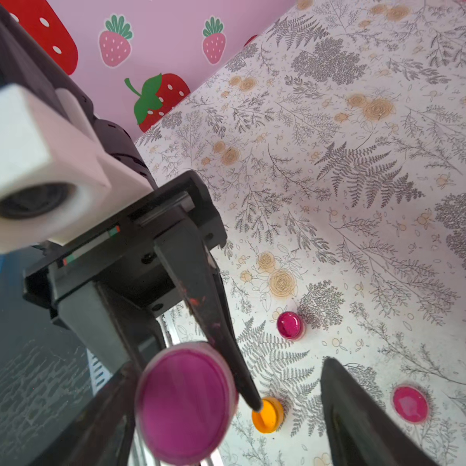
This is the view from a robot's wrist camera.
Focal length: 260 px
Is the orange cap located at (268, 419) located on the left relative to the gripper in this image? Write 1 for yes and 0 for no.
0
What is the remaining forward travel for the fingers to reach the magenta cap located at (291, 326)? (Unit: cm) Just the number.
18.5
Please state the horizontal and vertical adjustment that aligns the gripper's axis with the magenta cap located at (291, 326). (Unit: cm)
right 7.8, down 16.4
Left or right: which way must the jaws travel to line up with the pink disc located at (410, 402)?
right
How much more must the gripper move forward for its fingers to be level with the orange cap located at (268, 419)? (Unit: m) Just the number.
0.117
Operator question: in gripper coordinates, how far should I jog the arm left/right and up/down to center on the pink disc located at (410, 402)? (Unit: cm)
right 19.0, down 18.7
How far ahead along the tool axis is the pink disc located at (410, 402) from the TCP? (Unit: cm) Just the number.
10.8
